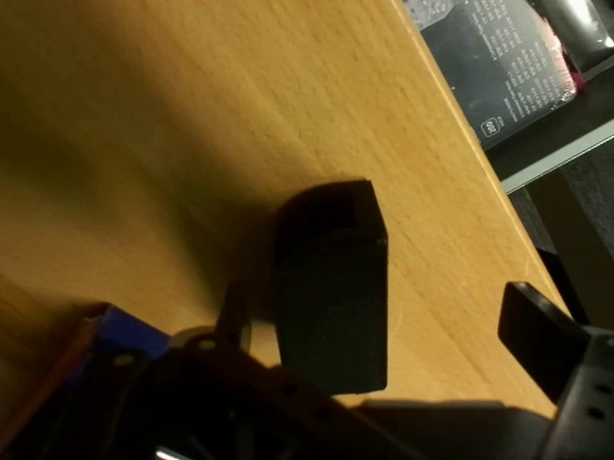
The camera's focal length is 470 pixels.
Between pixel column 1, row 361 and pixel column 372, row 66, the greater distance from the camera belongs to pixel column 1, row 361.
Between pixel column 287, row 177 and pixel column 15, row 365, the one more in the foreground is pixel column 287, row 177.
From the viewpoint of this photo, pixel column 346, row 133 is 0.189 m away.
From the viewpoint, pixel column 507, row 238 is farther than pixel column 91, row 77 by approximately 0.046 m.
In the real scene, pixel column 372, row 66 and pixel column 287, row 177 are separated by 0.056 m, point to point.
